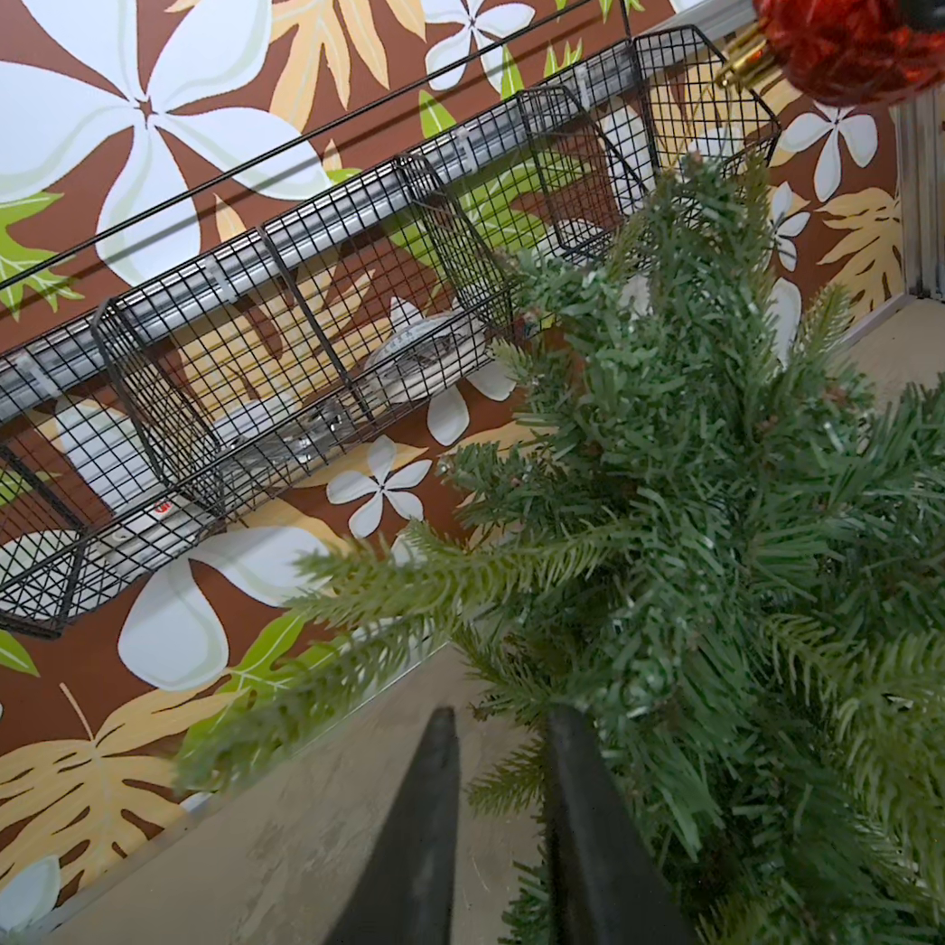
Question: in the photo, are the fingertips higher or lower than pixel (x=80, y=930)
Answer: higher

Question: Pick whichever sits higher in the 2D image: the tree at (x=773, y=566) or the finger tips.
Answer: the tree at (x=773, y=566)

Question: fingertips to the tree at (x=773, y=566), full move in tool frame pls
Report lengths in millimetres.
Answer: 85 mm to the right, 42 mm down, 86 mm forward

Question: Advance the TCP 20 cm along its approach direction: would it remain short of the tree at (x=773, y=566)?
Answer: no

